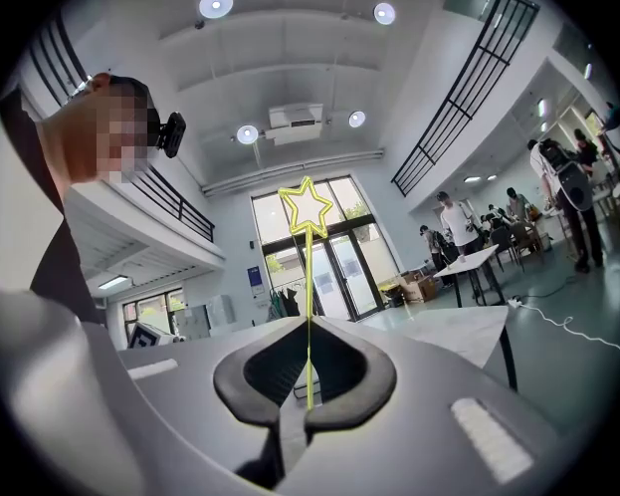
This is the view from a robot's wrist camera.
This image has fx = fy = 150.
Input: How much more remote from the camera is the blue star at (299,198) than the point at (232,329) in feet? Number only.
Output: Not visible
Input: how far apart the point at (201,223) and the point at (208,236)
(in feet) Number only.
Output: 1.2
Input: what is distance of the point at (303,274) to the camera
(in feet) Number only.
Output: 12.3
